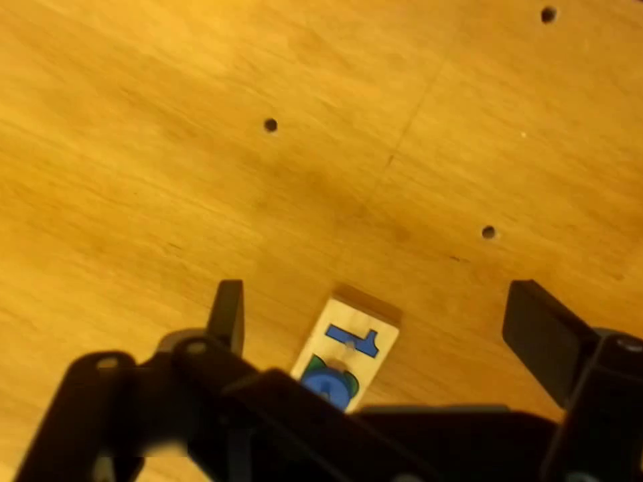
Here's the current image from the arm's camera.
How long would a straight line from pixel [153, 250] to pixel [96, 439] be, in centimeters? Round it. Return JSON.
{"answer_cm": 29}
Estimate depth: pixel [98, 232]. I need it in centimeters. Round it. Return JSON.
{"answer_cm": 35}
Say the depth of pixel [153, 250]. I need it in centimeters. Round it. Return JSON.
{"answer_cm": 35}
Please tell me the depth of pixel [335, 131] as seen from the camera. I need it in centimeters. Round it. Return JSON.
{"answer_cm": 32}
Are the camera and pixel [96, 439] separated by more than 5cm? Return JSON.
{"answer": true}
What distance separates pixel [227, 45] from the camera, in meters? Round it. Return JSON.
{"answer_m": 0.31}
